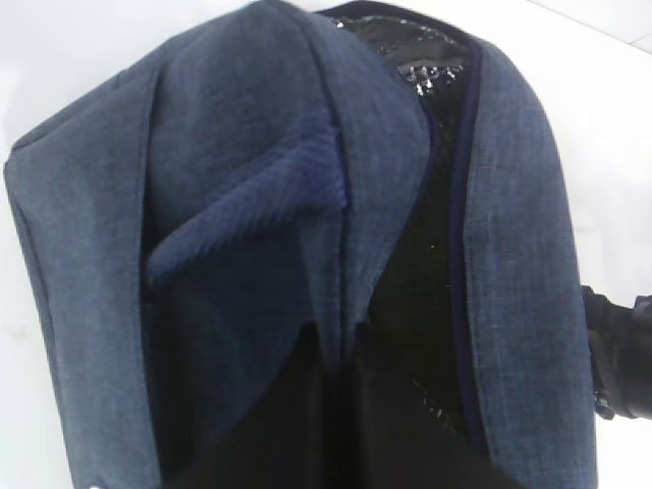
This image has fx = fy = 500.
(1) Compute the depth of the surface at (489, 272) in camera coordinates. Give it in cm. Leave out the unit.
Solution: 10.7
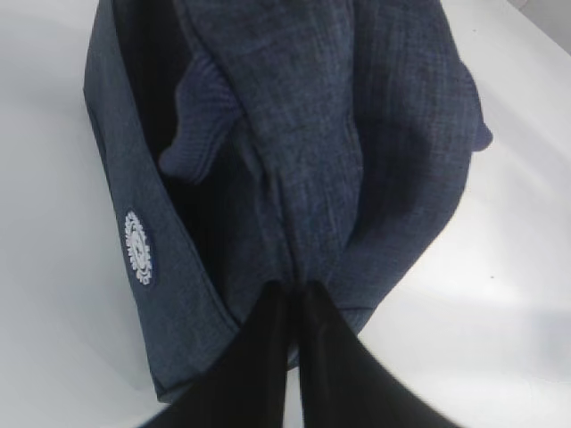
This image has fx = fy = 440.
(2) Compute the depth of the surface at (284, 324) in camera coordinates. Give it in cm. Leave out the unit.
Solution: 9.6
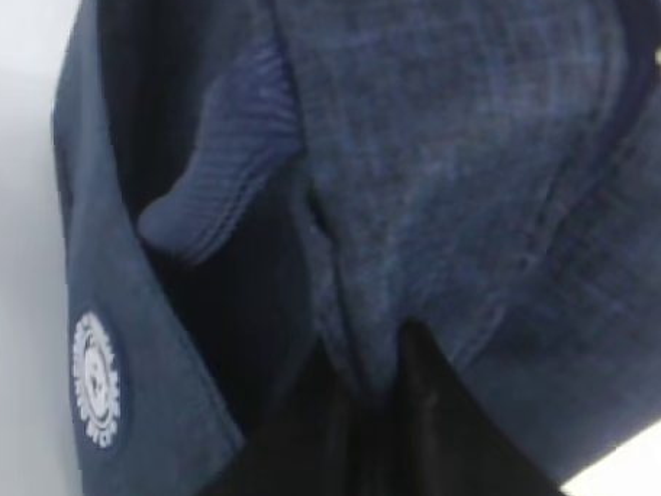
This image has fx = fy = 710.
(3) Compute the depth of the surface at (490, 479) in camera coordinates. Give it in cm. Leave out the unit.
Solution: 7.6
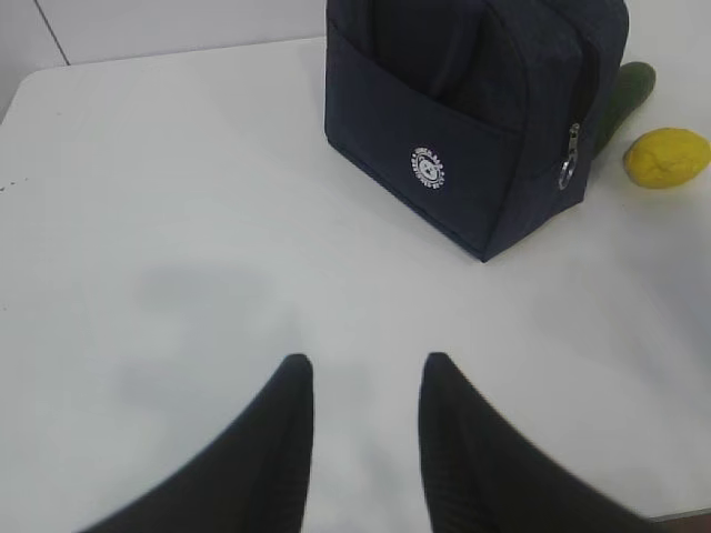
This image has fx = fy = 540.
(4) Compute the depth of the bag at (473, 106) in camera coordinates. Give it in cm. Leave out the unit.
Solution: 36.5
